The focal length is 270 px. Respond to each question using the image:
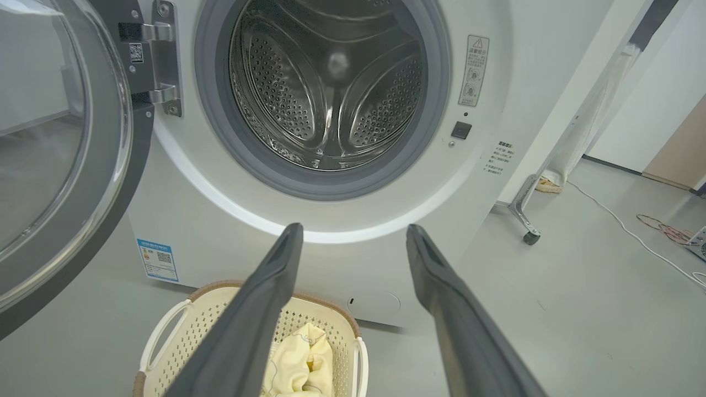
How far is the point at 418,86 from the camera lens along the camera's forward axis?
0.365 m

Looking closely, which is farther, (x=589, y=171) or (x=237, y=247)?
(x=589, y=171)

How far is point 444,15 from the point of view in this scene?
1.002 feet

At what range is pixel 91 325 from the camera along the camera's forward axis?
18.70 inches

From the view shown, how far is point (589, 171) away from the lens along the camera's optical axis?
2.315 meters

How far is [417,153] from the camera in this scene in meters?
0.397

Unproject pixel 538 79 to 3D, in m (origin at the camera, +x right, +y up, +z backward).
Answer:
(0.226, 0.140, -0.321)

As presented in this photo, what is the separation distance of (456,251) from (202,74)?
0.471 m

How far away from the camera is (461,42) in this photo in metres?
0.320

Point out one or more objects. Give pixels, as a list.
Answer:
- basket (171, 325)

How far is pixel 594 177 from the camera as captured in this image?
7.187 ft

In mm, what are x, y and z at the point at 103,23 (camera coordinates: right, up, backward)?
(-234, 162, -240)

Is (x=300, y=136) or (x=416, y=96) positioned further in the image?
(x=300, y=136)

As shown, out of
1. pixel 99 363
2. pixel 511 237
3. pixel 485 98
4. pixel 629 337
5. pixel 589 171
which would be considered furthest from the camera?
pixel 589 171

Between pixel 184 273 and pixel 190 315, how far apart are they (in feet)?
0.449

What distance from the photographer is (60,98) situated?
0.737 ft

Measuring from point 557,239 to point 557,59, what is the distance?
1.160m

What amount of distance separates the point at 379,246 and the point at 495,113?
270 mm
